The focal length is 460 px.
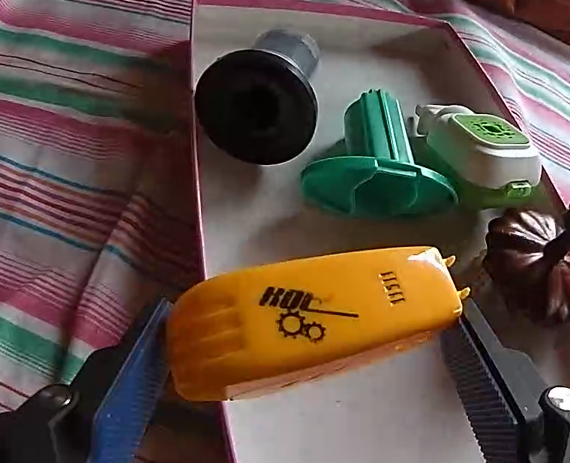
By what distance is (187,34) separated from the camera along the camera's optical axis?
0.271 m

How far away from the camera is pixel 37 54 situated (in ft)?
0.785

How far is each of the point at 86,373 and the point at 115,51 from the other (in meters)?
0.226

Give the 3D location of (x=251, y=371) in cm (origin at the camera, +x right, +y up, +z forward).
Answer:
(-0.7, -2.8, 8.9)

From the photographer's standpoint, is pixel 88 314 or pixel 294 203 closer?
pixel 88 314

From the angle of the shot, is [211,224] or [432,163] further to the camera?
[432,163]

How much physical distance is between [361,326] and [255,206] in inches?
4.75

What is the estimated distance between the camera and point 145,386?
0.095m

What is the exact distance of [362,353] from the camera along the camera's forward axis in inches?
3.70

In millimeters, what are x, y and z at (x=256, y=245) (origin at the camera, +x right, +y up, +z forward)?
(-12, -6, 197)

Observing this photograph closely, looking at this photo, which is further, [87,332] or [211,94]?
[211,94]

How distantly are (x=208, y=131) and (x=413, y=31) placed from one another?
175 mm

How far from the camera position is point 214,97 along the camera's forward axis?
0.650 ft

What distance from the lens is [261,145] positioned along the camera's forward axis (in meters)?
0.210

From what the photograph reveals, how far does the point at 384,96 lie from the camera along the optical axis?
21.7 cm

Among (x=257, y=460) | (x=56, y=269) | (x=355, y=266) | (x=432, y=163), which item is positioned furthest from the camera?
(x=432, y=163)

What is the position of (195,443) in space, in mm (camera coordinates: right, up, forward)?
(-32, -76, 151)

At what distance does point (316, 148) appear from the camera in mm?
234

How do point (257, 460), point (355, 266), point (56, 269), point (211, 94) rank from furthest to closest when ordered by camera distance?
point (211, 94) → point (56, 269) → point (257, 460) → point (355, 266)

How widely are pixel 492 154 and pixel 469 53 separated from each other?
121 mm

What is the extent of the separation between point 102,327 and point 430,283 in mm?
119

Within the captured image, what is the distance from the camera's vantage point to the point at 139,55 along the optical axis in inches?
9.99

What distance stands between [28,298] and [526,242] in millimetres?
210
